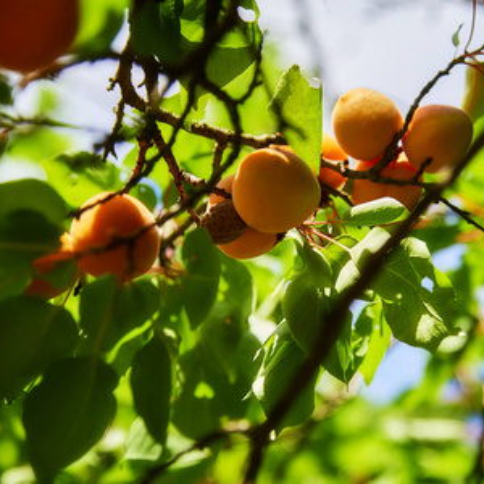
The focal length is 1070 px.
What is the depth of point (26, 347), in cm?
47.2
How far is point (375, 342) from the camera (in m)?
0.63
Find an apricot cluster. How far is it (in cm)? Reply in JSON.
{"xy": [413, 150], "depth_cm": 60.5}
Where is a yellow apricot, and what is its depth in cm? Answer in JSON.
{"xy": [275, 191], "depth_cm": 53.4}
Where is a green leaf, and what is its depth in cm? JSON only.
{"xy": [68, 413], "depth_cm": 47.4}
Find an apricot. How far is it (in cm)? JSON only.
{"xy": [115, 236], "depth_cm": 48.1}
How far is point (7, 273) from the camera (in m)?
0.47
